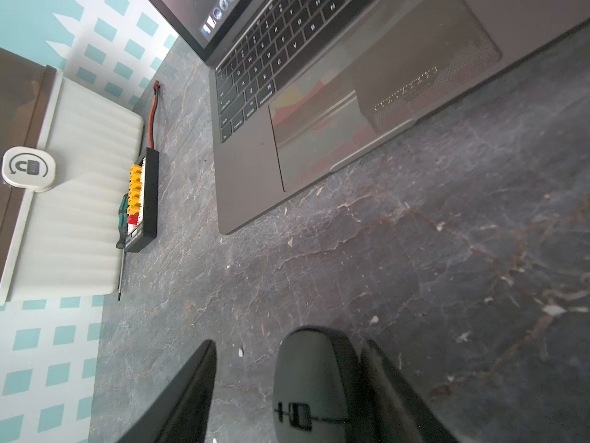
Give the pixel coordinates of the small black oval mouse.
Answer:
(311, 383)

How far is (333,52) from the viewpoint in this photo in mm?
179

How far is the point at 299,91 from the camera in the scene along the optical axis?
0.639 ft

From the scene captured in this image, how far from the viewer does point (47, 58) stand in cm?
45.3

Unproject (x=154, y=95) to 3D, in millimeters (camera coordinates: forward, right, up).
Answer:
(427, -253, 212)

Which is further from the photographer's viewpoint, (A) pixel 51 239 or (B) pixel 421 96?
(A) pixel 51 239

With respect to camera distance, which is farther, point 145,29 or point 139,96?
point 139,96

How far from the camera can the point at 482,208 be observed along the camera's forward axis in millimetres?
117

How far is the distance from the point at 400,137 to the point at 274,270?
120 mm

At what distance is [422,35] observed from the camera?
141 millimetres

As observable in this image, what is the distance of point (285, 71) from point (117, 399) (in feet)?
1.431

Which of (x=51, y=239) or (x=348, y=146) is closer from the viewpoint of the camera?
(x=348, y=146)

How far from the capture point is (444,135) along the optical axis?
13.1 centimetres

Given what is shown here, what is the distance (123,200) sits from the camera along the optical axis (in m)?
0.390

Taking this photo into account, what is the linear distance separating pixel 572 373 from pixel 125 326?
1.456 feet

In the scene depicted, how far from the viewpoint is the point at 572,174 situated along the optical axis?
101mm

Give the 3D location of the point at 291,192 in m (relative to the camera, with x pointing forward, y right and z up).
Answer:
(0.187, -0.003, 0.021)

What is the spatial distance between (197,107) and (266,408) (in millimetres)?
322
